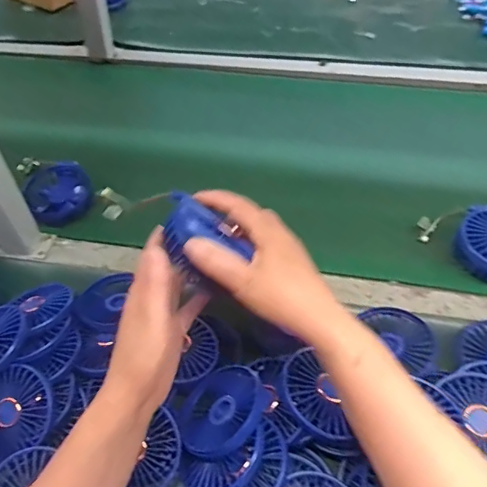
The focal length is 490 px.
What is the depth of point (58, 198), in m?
0.664
